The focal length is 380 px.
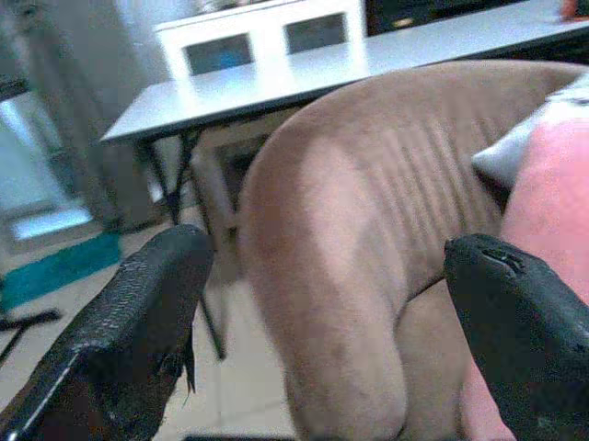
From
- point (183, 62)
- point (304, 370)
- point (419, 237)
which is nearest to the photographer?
point (304, 370)

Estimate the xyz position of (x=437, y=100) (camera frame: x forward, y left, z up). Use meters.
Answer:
(0.698, -0.250, 0.216)

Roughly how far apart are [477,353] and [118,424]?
7.5cm

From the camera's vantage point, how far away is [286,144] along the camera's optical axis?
59.2cm

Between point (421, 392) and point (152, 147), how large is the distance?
68.0 cm

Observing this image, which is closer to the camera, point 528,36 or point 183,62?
point 528,36

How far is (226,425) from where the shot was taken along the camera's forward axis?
0.924 m

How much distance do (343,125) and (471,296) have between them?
57.3 cm

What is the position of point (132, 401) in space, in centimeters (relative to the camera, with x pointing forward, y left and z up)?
(6.7, 3.0, -3.2)

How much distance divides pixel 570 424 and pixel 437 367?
560 mm

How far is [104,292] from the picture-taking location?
0.220 ft

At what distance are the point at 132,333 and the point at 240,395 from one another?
104.0 cm

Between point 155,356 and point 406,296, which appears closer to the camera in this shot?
point 155,356

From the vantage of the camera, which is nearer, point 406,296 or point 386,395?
point 386,395

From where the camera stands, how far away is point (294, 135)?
608mm

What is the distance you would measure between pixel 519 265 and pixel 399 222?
1.900 ft

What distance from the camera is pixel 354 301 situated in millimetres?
446

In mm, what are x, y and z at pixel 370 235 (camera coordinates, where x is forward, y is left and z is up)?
(574, -104, -27)

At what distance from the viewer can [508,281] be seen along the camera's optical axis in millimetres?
73

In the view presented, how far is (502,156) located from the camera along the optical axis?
645 mm

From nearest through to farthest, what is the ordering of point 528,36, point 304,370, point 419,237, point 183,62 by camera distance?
point 304,370, point 419,237, point 528,36, point 183,62

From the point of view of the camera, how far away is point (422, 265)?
68.4 cm

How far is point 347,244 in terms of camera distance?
1.652 ft
